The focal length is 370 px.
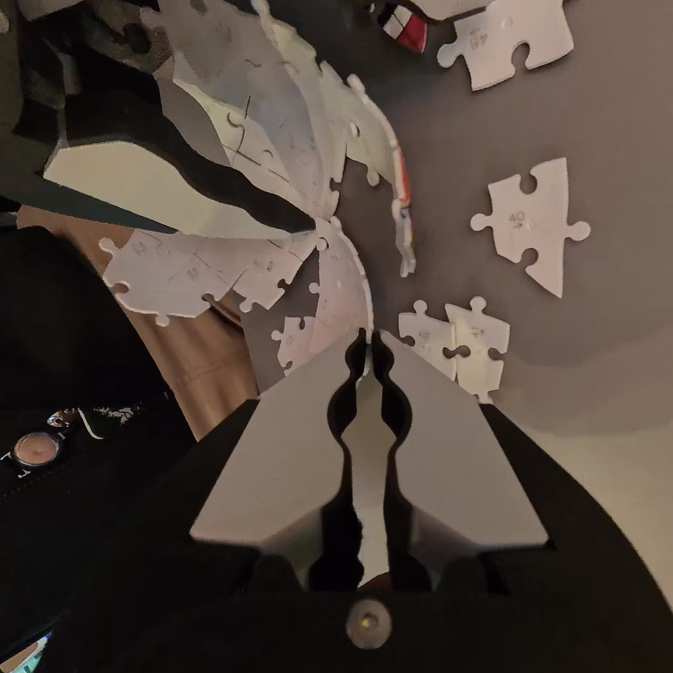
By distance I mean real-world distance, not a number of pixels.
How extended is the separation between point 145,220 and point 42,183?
0.03 metres

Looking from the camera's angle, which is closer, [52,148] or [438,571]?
[438,571]

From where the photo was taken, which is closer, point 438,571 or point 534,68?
point 438,571

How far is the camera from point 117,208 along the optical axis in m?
0.13

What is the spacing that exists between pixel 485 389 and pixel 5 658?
1.409 feet

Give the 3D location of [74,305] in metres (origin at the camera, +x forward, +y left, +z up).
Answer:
(0.329, 0.213, 0.022)

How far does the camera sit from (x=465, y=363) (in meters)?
0.15

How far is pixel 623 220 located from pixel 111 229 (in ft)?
1.16

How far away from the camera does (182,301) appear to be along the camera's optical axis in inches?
7.19

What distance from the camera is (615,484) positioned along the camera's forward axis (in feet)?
0.41

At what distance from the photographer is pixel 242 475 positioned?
0.245 ft

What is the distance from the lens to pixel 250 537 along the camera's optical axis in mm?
63

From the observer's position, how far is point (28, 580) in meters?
0.28

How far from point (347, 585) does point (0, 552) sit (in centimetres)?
24.9

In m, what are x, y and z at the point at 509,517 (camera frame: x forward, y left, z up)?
(0.062, -0.032, -0.033)

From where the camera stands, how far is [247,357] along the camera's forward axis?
0.37 meters

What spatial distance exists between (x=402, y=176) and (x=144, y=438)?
12.60 inches

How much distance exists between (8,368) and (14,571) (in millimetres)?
148

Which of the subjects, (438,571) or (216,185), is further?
(216,185)

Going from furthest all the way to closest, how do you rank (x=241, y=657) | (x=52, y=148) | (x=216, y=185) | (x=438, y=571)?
(x=216, y=185) > (x=52, y=148) > (x=438, y=571) > (x=241, y=657)

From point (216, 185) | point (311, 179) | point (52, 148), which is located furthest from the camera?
point (311, 179)

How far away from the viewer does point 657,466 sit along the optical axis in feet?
0.38

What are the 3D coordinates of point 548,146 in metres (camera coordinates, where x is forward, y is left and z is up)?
(0.113, -0.065, 0.057)
